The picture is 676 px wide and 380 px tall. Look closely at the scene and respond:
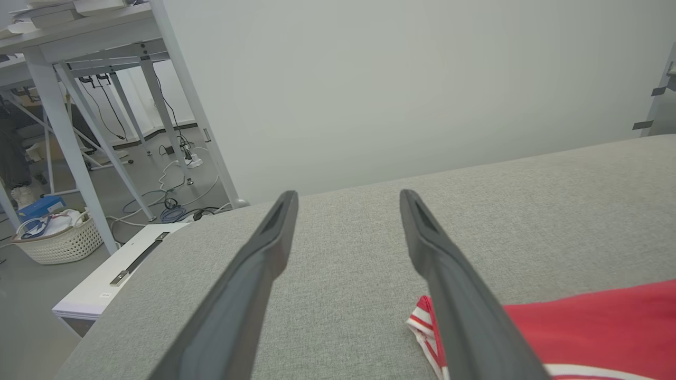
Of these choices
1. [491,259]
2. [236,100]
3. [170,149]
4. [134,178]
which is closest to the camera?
[491,259]

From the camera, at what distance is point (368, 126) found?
0.650 metres

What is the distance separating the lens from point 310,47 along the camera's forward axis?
1.829 ft

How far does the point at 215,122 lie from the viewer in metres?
0.632

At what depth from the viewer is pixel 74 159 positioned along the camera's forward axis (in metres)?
0.809

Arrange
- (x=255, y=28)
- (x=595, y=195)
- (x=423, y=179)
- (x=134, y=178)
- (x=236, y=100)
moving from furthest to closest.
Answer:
(x=134, y=178), (x=236, y=100), (x=255, y=28), (x=423, y=179), (x=595, y=195)

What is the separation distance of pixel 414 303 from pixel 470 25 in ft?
1.928

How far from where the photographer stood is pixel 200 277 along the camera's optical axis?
1.069 ft

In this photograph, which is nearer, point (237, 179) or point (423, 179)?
point (423, 179)

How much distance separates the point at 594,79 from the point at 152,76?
5.417 feet

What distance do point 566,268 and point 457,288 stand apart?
264 mm

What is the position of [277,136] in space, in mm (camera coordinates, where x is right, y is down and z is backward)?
(-155, -113, -655)

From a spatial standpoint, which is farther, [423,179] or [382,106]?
[382,106]

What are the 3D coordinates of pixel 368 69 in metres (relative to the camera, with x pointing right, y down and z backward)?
(0.070, -0.252, -0.584)

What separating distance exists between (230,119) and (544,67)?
30.00 inches

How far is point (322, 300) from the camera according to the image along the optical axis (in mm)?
261

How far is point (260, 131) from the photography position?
2.126ft

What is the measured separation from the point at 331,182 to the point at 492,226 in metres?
0.469

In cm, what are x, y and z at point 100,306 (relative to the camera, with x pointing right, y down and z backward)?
(-55.6, 29.6, -57.1)

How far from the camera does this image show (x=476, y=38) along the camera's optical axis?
560 millimetres

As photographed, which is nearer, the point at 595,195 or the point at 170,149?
the point at 595,195

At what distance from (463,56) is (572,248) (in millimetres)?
477

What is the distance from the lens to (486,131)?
2.187ft
